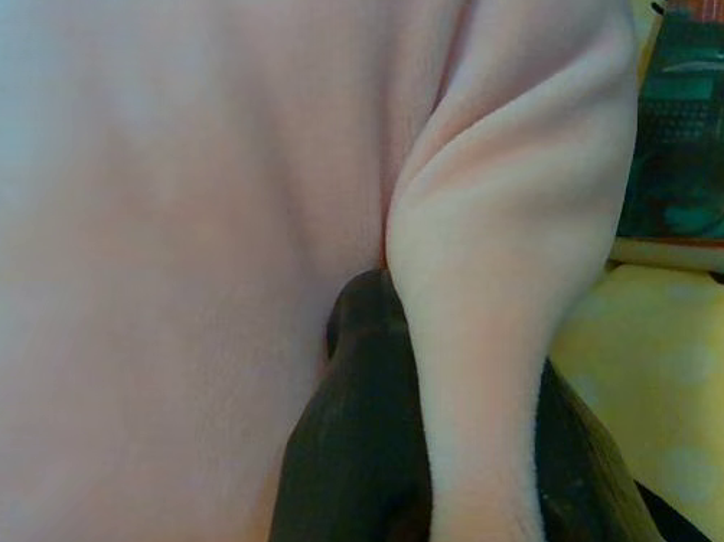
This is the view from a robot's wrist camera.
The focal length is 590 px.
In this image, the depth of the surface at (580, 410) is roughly 64 millimeters.
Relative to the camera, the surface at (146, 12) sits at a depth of 105 millimeters.
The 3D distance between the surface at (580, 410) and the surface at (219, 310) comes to 53 millimeters.
